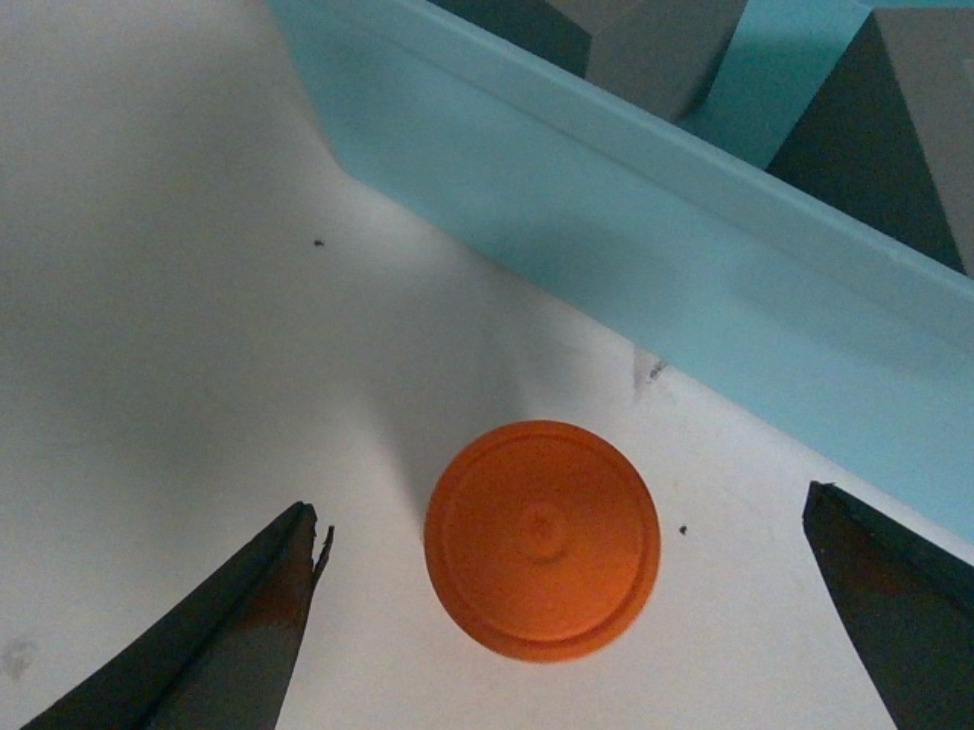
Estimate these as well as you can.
Width-wise, the orange cylinder near column 544, row 539 comes in at 5 cm.
